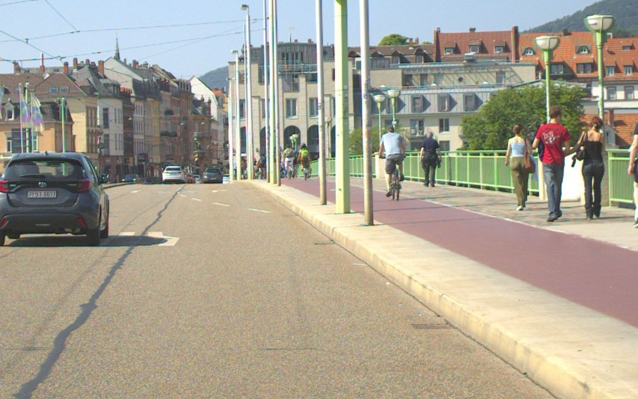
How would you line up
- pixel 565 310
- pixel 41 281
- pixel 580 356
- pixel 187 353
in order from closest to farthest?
pixel 580 356 → pixel 187 353 → pixel 565 310 → pixel 41 281

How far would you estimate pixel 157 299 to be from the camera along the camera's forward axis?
17.4 m

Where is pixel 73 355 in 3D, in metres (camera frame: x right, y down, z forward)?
(-1.73, 1.09, 12.98)

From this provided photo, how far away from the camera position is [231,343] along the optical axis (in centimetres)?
1380

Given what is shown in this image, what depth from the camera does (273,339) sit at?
1397 cm

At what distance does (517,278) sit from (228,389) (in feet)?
21.6

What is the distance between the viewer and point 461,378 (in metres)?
11.7

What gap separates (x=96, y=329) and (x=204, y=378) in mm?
3237

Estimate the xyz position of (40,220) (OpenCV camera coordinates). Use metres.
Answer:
(-4.29, 0.33, 28.37)

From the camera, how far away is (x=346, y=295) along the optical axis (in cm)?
1808

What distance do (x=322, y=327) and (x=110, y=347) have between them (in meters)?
2.17

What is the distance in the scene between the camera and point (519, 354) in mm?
13045

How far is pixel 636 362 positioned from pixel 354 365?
2.20 metres

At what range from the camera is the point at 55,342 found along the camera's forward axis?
1381 cm

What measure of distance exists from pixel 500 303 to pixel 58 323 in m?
3.61

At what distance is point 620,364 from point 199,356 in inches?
128

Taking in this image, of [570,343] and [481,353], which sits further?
[481,353]

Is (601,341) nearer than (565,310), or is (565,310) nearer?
(601,341)

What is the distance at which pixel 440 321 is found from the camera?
51.4ft

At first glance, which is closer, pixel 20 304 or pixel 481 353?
pixel 481 353

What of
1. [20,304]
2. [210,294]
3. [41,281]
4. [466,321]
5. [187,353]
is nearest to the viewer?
[187,353]

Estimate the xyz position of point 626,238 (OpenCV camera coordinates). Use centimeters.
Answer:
(372, 46, 2259)

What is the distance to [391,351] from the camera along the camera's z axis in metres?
13.2
